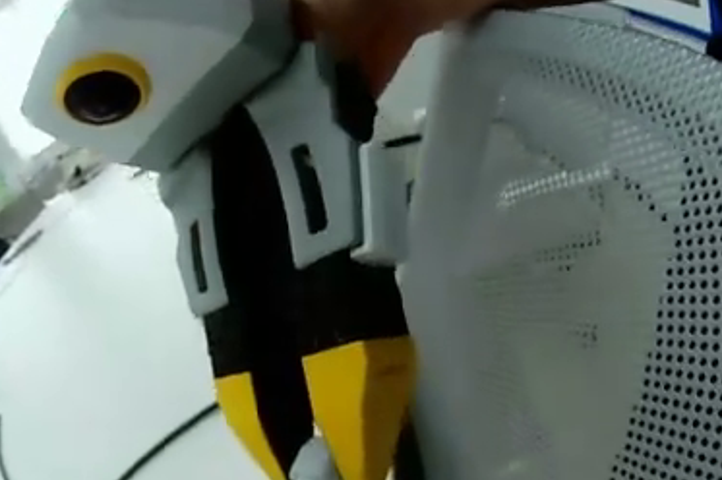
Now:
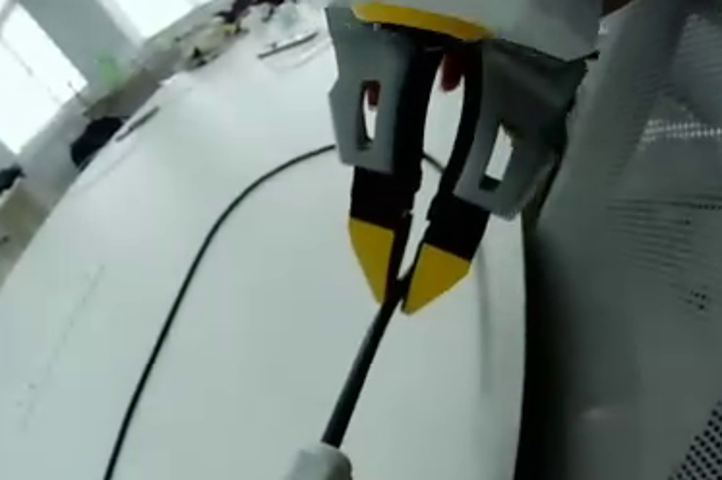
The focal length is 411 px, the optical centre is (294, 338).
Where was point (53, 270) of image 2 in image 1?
out of view
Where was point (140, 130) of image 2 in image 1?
[26, 253]
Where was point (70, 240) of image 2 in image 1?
out of view
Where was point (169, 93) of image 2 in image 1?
[53, 214]
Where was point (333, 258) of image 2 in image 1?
[209, 375]
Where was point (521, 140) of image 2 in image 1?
moved
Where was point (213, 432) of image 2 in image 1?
out of view
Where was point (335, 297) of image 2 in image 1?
[214, 412]
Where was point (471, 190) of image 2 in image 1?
moved
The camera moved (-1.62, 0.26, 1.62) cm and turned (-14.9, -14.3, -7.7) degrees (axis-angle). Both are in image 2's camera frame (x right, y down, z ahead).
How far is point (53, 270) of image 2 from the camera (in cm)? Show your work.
Same point in image 1: out of view, so can't triangulate
Depth by eye ~ 71.8 cm
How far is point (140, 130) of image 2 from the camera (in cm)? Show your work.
Same point in image 1: (26, 253)
Lens distortion: too large to triangulate
Depth by eye ~ 101.3 cm
